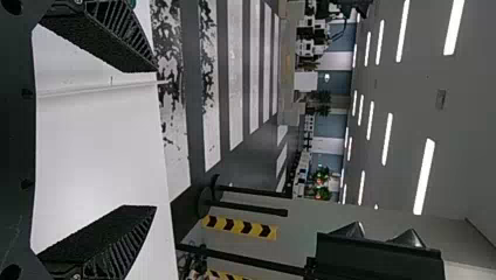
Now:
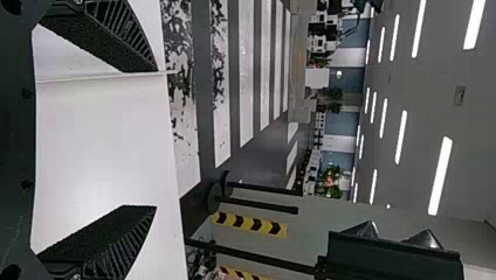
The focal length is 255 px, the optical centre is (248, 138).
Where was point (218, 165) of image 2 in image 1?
[208, 169]
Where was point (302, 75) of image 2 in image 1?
[291, 78]
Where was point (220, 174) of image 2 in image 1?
[210, 178]
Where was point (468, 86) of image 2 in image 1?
[449, 91]
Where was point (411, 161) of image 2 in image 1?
[396, 162]
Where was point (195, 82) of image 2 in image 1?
[185, 86]
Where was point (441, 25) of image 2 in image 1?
[423, 31]
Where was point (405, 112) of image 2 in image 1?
[390, 115]
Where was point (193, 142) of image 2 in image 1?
[183, 147]
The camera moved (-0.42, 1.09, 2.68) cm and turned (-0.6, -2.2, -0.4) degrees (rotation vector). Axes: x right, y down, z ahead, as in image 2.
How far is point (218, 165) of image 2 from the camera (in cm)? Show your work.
Match in image 1: (208, 169)
Lens distortion: small
With the camera's turn undone = (208, 169) rotated by (0.6, 2.2, 0.4) degrees = (218, 166)
Shift in y = 166 - 165 = 1 px, too small to triangulate
Depth by eye ~ 274.5 cm
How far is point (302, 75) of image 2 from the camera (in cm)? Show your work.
Match in image 1: (291, 78)
Lens distortion: small
With the camera's turn undone = (291, 78) rotated by (0.6, 2.2, 0.4) degrees = (302, 75)
Shift in x = 302 - 302 = 0 px, too small to triangulate
Depth by eye ~ 736.0 cm
